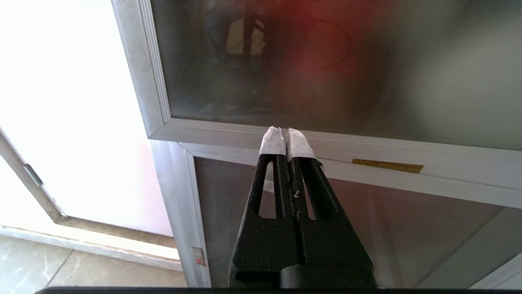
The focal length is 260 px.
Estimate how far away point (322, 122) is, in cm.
37.8
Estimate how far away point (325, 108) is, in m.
0.362
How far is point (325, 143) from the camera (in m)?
0.383
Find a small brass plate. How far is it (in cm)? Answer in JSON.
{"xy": [387, 165], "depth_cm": 38.5}
